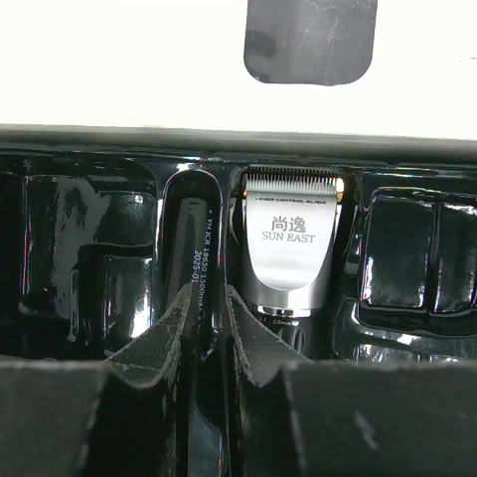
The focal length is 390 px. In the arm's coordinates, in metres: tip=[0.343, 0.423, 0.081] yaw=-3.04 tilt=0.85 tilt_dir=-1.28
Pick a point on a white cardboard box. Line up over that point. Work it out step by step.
White cardboard box: at (86, 72)
Where the gripper would land: (215, 288)
Offset right in the image ≈ -0.049 m
Offset up in the image ≈ 0.087 m
Image right, in the arm's axes = (cos(yaw), sin(yaw)) = (cos(-3.04), sin(-3.04)) = (-0.995, -0.101)
Image up, in the arm's axes = (-sin(yaw), cos(yaw)) = (0.101, -0.995)
Move = offset right × image right + offset up × image up = -0.049 × (-0.995, -0.101) + 0.087 × (0.101, -0.995) = (0.058, -0.082) m
New position = tip + move = (0.343, 0.423) + (0.058, -0.082) = (0.401, 0.341) m
Length of the move = √(0.058² + (-0.082)²) = 0.100 m
Lined up to begin with (within 0.02 m)? 0.100 ≥ 0.02, so no
